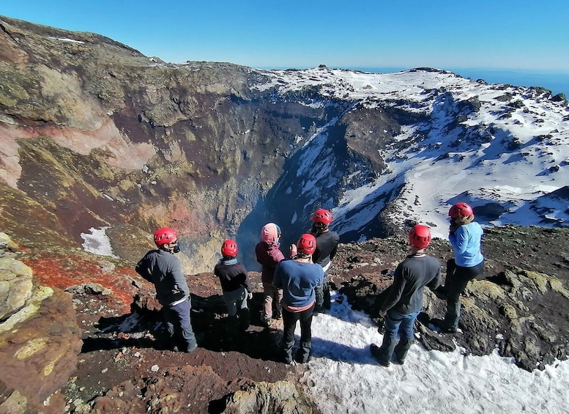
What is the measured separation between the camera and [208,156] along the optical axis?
75.1 meters

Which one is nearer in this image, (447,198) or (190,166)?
(447,198)

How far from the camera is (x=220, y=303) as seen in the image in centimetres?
891

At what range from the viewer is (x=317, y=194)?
2660 inches

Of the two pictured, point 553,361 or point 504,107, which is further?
point 504,107

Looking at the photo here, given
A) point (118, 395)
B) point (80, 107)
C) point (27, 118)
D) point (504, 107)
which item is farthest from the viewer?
point (504, 107)

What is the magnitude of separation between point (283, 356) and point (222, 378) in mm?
1387

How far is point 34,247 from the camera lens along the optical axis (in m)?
12.7

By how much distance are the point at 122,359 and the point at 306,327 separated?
13.3 ft

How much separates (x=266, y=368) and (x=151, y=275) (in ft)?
10.6

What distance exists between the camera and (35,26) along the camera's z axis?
6069cm

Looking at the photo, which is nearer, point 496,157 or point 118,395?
point 118,395

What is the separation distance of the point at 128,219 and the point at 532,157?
68623mm

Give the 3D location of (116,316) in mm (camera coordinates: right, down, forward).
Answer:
(-4587, 2985, 8102)

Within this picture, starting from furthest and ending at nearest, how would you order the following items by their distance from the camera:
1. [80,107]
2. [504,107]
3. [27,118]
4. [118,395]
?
[504,107], [80,107], [27,118], [118,395]

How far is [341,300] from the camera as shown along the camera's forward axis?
9031mm

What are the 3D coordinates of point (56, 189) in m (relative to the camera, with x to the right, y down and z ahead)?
(-30.50, -2.35, 39.53)

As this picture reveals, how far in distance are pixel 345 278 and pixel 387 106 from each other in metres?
75.4

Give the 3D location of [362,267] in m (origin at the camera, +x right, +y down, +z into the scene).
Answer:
(3.61, 2.80, 13.79)

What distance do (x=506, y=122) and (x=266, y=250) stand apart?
70875 mm

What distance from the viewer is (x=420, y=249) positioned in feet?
18.0

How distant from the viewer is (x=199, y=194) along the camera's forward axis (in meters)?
70.0

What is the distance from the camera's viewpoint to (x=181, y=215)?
65000 mm
